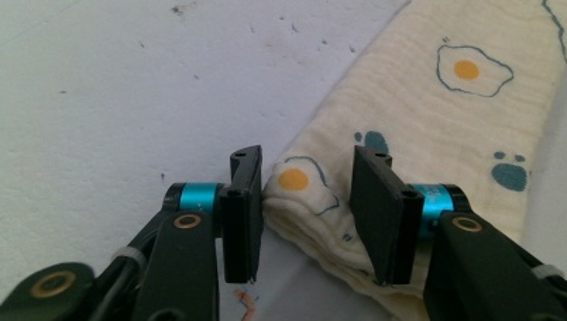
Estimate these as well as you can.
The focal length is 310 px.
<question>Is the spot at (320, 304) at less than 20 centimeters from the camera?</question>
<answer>Yes</answer>
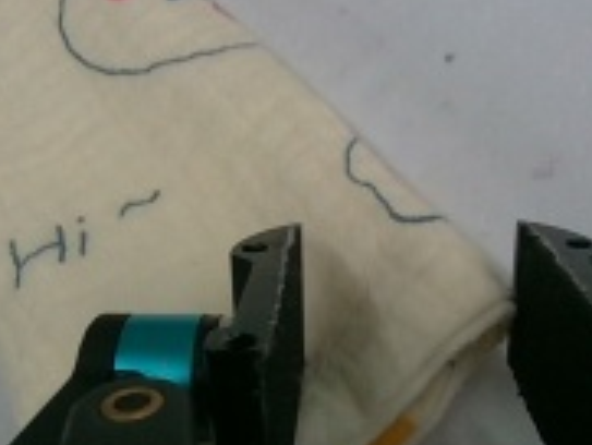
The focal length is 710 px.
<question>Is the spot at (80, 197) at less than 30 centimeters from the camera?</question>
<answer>Yes</answer>
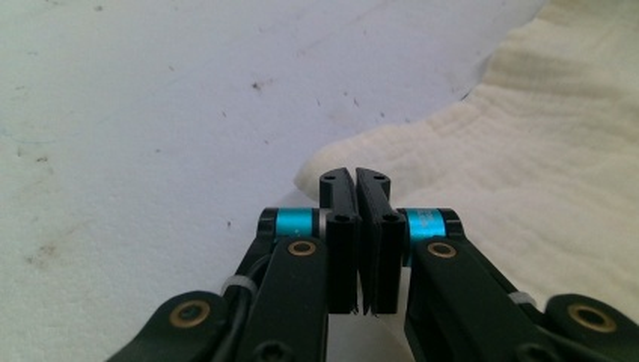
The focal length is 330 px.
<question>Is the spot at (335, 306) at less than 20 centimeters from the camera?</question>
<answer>Yes</answer>
